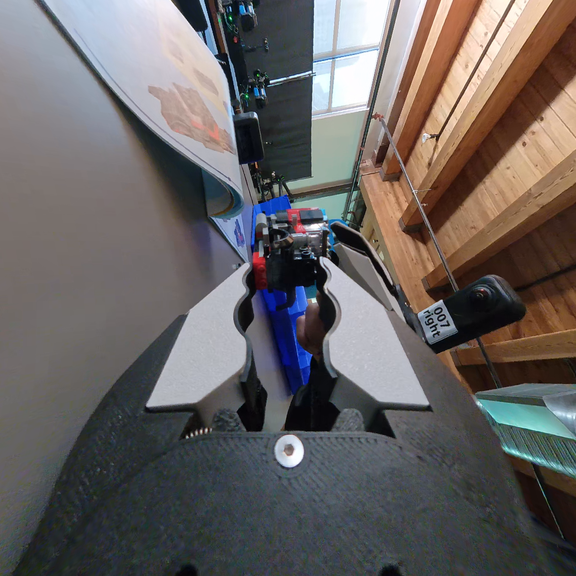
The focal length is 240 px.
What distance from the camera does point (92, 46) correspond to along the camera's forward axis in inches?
3.91

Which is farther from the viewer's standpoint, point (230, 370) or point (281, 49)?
point (281, 49)

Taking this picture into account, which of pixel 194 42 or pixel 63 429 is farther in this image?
pixel 194 42

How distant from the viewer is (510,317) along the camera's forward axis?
0.665 feet

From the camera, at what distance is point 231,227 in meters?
0.31

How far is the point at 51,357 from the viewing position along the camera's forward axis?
6.2 centimetres

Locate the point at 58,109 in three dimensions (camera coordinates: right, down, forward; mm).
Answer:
(-74, -58, 78)

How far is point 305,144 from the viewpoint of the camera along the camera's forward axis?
4382 millimetres

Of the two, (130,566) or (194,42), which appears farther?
(194,42)

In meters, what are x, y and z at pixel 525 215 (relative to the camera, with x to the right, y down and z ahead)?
(2.175, -0.664, 2.214)

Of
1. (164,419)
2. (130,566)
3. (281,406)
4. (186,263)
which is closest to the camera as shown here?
(130,566)

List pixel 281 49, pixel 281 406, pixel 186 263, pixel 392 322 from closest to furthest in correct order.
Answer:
1. pixel 392 322
2. pixel 186 263
3. pixel 281 406
4. pixel 281 49

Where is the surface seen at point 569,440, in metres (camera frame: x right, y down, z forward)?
(1.819, 0.983, 1.560)

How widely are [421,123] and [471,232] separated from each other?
1.97 metres

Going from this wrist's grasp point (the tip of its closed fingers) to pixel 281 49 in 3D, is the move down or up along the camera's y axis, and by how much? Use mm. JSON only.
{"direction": "up", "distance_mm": 3016}

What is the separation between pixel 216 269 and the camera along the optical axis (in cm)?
22.2

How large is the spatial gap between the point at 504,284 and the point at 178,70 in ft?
0.99

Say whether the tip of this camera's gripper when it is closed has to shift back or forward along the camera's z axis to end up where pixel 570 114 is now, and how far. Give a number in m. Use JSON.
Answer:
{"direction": "forward", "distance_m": 1.844}

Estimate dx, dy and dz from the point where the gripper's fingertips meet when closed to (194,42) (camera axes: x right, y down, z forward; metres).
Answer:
(-0.072, -0.173, 0.034)

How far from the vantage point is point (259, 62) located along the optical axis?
10.323 feet

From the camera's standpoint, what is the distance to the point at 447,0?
2.61 m

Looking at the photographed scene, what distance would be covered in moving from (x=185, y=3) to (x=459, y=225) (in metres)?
4.14

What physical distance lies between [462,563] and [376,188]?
5.55 metres

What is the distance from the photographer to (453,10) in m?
2.63

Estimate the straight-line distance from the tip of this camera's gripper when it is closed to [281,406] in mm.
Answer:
462

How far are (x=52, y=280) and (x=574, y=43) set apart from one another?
3.52 metres

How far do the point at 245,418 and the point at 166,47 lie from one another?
0.28m
